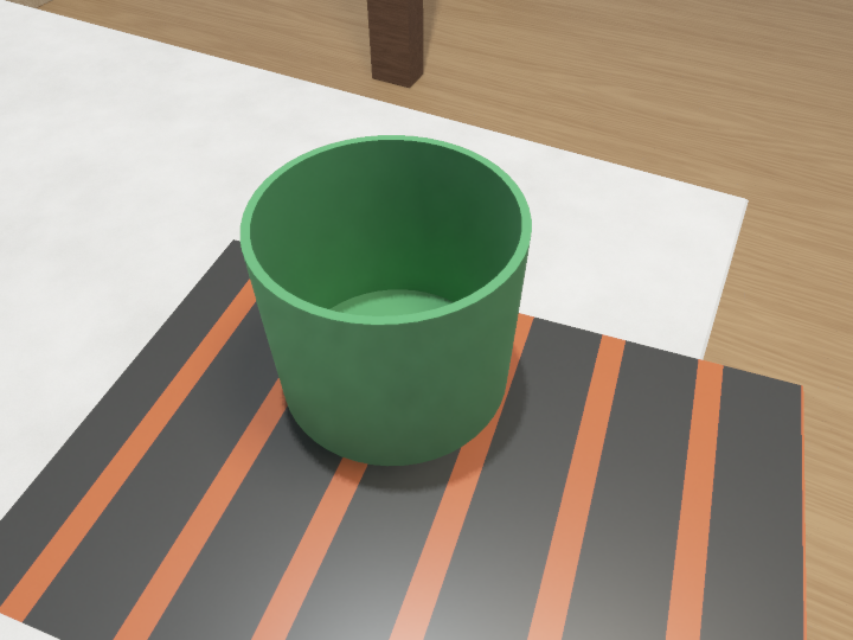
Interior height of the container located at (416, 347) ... 10.5 centimetres
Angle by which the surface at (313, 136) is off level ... 0 degrees
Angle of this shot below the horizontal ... 48 degrees
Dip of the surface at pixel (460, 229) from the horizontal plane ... 89 degrees
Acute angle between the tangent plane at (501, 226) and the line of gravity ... 1 degree
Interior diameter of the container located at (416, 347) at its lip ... 11.9 centimetres
